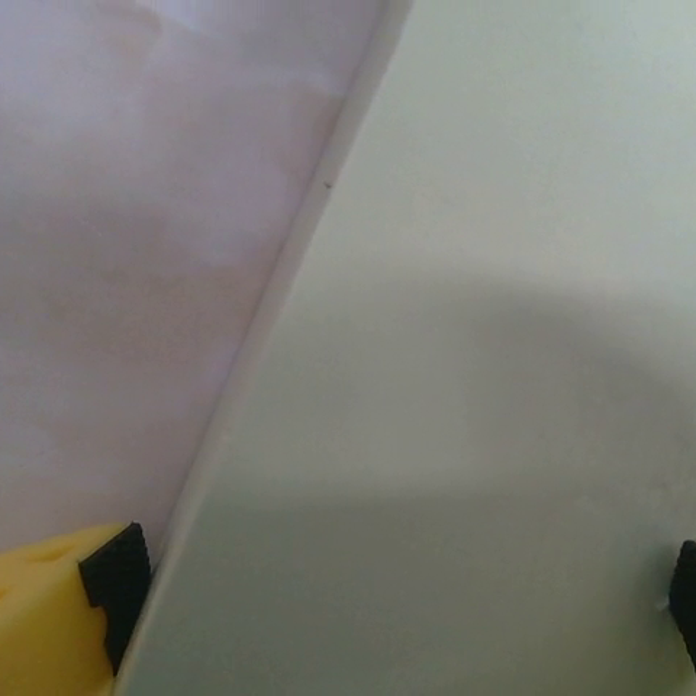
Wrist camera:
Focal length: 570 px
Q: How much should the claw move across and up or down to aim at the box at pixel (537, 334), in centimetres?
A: 2.2 to the right / 2.9 up
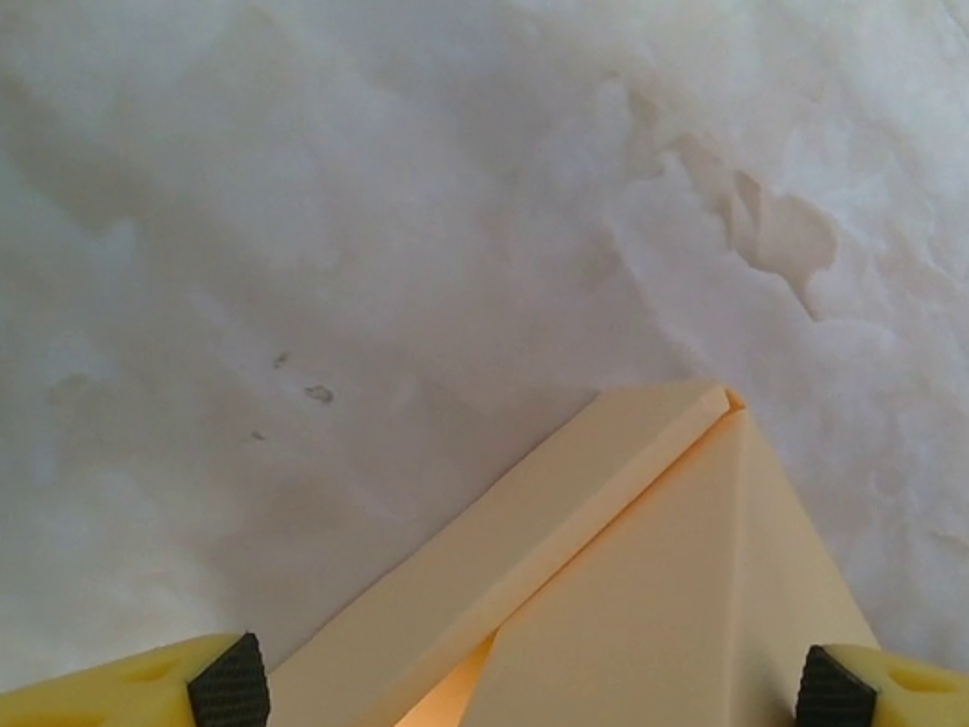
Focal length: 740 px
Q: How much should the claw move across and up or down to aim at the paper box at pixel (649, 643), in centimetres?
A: 1.5 to the right / 0.2 up
